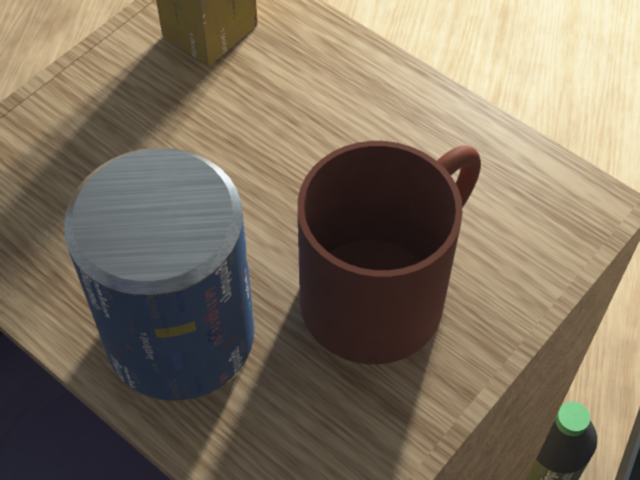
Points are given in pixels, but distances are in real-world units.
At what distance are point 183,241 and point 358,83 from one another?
226 mm

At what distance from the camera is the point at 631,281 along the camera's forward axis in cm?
125.9

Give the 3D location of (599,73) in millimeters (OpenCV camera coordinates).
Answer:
(381, -227, 1438)

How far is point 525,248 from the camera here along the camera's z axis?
557 mm

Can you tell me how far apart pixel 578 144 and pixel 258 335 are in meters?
0.935

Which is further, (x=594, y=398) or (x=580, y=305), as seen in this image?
(x=594, y=398)

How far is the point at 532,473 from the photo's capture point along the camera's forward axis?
1.063 metres

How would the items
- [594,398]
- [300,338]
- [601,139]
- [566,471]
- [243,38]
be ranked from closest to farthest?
[300,338] → [243,38] → [566,471] → [594,398] → [601,139]

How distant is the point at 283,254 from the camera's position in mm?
555

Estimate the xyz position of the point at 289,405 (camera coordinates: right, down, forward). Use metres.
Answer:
(-0.015, 0.080, 0.508)

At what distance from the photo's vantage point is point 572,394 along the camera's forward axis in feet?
3.867

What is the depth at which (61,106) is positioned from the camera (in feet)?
1.998

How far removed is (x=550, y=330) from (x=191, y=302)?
196 millimetres

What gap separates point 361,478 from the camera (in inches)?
19.22

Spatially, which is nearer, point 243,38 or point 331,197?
point 331,197

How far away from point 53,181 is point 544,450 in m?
0.618

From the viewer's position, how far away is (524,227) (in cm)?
56.4
